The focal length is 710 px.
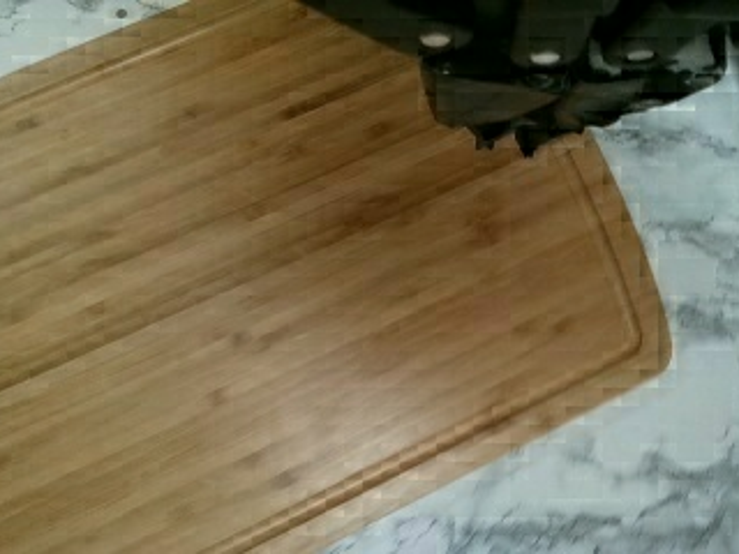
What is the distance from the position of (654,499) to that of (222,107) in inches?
12.21

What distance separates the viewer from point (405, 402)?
364 mm

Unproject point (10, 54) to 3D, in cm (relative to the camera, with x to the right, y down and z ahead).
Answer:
(-20.5, -12.7, 41.1)

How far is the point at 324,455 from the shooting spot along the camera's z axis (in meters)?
0.358

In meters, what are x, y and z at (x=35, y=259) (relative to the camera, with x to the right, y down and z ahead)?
(-0.172, -0.009, 0.372)

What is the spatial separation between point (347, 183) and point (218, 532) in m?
0.188

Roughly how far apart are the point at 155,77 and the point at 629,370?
299mm

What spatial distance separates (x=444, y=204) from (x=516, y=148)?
5.1 centimetres

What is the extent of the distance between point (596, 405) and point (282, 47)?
0.258 metres

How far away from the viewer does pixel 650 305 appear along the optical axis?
0.376m

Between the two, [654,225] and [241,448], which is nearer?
[241,448]

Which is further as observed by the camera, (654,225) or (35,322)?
(654,225)

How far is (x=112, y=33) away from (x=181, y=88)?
52 millimetres

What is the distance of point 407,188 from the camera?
1.255ft

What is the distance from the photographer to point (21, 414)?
35.8 centimetres

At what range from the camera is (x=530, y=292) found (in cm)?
37.5

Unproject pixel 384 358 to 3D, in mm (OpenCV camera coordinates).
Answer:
(8, 42, 367)

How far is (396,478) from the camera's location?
35.9 cm

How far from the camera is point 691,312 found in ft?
1.285

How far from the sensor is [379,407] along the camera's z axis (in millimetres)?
363
